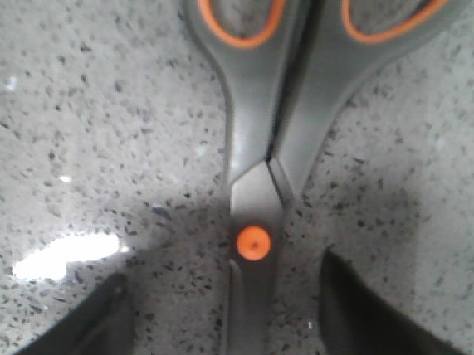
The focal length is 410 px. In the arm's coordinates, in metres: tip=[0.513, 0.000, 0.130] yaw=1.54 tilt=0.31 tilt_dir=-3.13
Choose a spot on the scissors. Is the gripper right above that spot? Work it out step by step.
Scissors: at (315, 36)
Spot straight below the gripper: (231, 295)
Error right in the image ≈ 0.024 m
Error up in the image ≈ 0.072 m
Image right, in the arm's axes = (cos(yaw), sin(yaw)) = (cos(1.54), sin(1.54)) = (0.031, 1.000)
Image up, in the arm's axes = (-sin(yaw), cos(yaw)) = (-1.000, 0.031)
Move = error right · image right + error up · image up = 0.024 · (0.031, 1.000) + 0.072 · (-1.000, 0.031) = (-0.071, 0.026) m
New position = tip + move = (0.513, 0.000) + (-0.071, 0.026) = (0.442, 0.026) m
Length of the move = √((-0.071)² + 0.026²) = 0.076 m
Lined up (within 0.02 m)? 0.076 ≥ 0.02, so no
